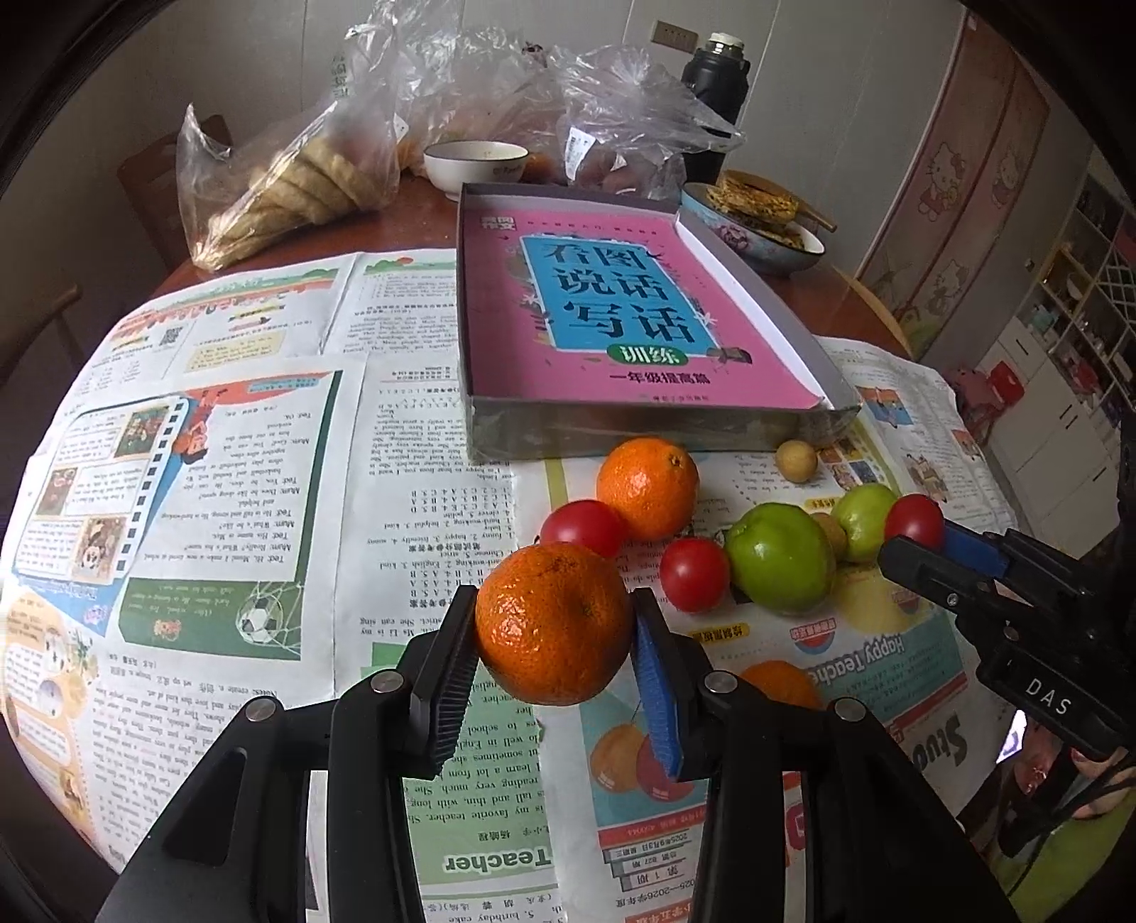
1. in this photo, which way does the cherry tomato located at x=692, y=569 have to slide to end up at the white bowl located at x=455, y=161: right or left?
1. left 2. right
1. left
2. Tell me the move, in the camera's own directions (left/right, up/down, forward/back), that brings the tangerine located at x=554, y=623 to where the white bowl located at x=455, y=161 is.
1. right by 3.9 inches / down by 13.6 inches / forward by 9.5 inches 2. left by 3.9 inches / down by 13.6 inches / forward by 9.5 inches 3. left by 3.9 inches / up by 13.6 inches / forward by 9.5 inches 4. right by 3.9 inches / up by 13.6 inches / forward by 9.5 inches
3. left by 3.9 inches / up by 13.6 inches / forward by 9.5 inches
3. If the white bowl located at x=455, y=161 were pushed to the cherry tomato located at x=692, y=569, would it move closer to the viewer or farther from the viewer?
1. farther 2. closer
2. closer
